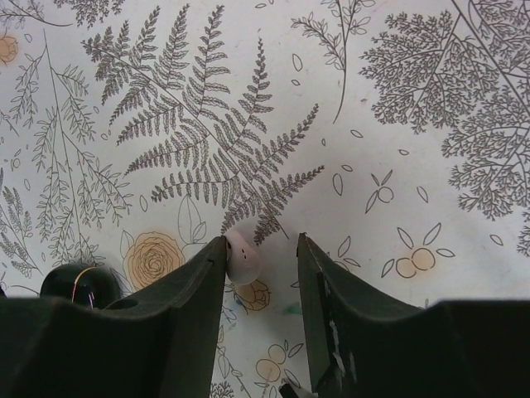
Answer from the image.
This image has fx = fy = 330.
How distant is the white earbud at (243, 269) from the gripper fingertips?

The gap is 1.5 cm.

